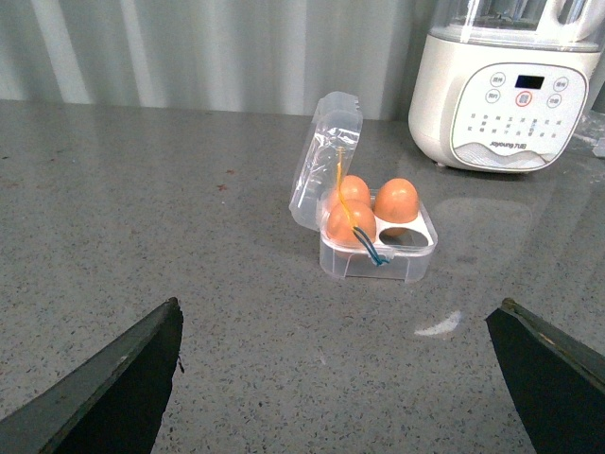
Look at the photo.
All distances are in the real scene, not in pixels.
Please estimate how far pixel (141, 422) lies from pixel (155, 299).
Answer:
225 mm.
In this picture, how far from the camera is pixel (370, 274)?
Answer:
323 mm.
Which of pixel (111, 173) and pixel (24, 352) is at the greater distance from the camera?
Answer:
Pixel (111, 173).
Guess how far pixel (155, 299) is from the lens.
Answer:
290 mm.
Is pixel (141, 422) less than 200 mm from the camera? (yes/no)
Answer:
Yes.
